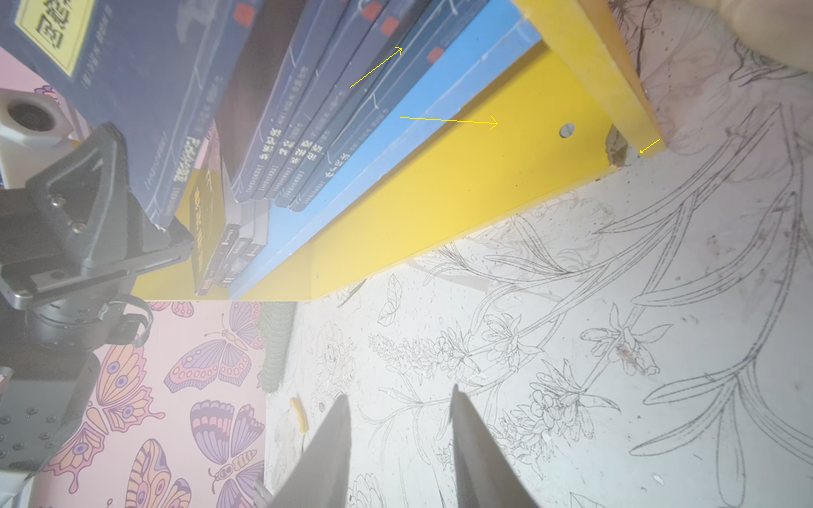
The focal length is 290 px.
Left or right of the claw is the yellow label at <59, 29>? left
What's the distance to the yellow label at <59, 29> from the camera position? 14.1 cm
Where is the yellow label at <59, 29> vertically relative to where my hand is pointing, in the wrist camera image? up by 11.4 cm
